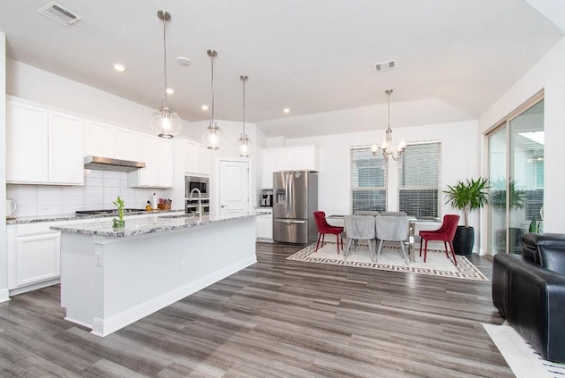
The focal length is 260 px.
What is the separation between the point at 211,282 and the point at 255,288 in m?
0.64

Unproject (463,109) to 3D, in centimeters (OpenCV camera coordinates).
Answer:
(354, -156, 510)

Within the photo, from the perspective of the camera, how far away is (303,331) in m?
2.32

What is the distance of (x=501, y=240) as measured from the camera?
4.47m

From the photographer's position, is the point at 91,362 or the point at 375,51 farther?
the point at 375,51

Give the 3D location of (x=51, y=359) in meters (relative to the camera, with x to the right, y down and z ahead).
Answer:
(-1.71, 1.27, 1.91)

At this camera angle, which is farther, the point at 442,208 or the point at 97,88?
the point at 442,208

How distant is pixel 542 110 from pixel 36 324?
601cm

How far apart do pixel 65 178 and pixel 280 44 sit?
355cm

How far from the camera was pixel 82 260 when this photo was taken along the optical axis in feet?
7.87

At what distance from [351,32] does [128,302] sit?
142 inches

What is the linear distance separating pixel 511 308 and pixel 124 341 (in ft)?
10.9

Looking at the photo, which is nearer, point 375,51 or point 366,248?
point 375,51

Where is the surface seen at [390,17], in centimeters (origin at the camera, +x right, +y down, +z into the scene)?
(108, -171, 258)

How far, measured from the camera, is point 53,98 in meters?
3.90

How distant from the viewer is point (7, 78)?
11.3 feet

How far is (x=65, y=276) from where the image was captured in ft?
8.29

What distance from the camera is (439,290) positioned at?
327 centimetres

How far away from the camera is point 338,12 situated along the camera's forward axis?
250 centimetres

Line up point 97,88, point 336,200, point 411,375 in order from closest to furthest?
1. point 411,375
2. point 97,88
3. point 336,200

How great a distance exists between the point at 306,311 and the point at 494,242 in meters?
4.23

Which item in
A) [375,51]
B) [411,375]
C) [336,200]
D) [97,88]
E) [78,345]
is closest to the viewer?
[411,375]

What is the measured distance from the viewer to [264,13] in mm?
2543
